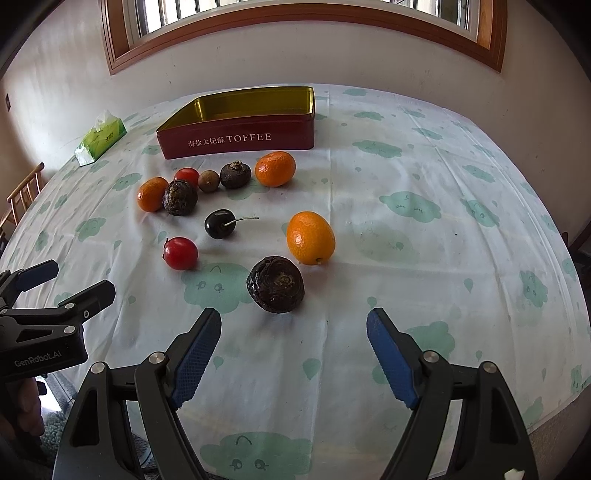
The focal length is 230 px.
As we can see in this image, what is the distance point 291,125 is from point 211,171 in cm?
11.7

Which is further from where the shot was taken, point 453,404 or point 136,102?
point 136,102

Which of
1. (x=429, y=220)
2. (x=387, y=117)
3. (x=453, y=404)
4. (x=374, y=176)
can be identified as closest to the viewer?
(x=453, y=404)

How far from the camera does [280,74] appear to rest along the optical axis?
0.587 m

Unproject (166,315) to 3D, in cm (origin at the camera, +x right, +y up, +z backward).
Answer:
(-10.1, -5.1, -15.3)

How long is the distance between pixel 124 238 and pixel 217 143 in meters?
0.175

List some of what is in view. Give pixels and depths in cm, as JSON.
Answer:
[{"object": "wrinkled dark-brown round fruit", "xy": [276, 284], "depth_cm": 14.3}]

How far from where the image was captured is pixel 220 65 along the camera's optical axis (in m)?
0.567

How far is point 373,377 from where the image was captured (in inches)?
4.89

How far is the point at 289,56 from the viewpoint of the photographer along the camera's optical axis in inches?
20.94

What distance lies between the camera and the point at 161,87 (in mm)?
622

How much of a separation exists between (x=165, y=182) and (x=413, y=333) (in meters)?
0.279

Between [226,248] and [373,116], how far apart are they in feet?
1.255

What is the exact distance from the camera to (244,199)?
226 mm

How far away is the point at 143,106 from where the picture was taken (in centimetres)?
68.7

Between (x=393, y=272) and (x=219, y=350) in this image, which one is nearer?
(x=219, y=350)

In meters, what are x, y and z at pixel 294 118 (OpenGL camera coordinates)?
(0.000, 0.164, -0.249)

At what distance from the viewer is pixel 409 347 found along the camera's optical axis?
76 millimetres
